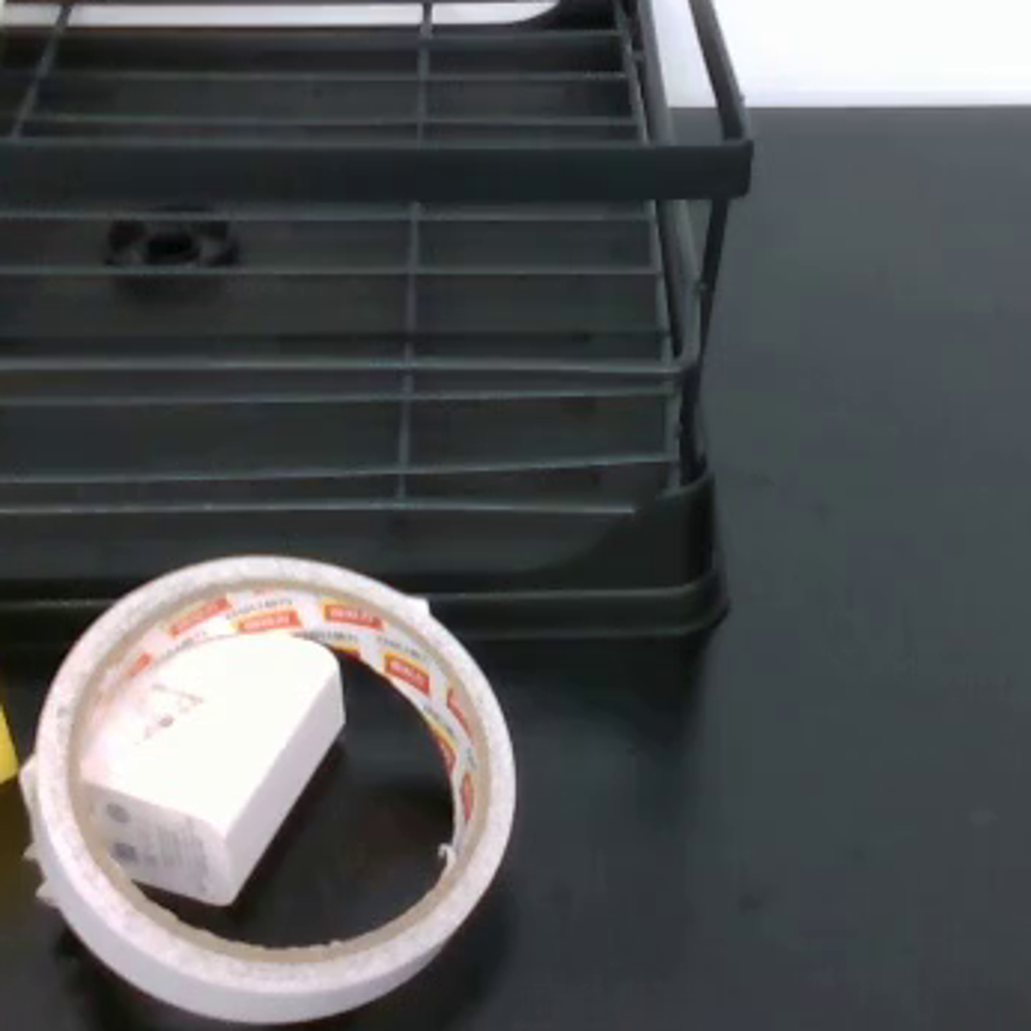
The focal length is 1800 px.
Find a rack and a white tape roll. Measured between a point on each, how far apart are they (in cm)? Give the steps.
Rack: pixel (353, 293), depth ≈ 54.5 cm
White tape roll: pixel (207, 975), depth ≈ 34.0 cm
Difference across the image ≈ 15.4 cm
Depth difference = 54.5 - 34.0 = 20.5 cm
Total distance = √(difference across the image² + depth difference²) = √(15.4² + 20.5²) = 25.6 cm
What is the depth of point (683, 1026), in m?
0.36
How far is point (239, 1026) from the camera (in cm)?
36.1
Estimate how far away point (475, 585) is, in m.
0.45
